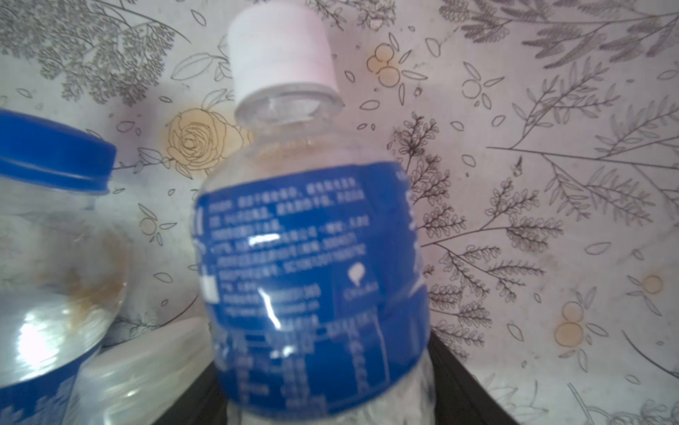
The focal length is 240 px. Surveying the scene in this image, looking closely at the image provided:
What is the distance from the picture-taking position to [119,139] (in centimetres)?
11.0

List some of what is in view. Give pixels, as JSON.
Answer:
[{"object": "white-capped bottle", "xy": [312, 258]}]

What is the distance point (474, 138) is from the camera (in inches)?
4.22

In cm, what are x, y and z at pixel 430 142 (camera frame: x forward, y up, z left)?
(10.7, 2.7, -4.3)

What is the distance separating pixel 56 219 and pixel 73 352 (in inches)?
2.36

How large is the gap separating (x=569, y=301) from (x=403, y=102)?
114 mm

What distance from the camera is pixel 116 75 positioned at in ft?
0.358

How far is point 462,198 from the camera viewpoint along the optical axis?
10.8 cm

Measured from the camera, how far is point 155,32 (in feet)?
0.355

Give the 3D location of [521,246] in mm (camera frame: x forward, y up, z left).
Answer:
(108, -17, -85)

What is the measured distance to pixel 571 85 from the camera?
105mm

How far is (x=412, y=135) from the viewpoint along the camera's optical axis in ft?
0.353

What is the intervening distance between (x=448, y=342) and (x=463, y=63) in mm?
119

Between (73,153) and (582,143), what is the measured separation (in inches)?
7.89

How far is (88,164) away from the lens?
0.269 ft
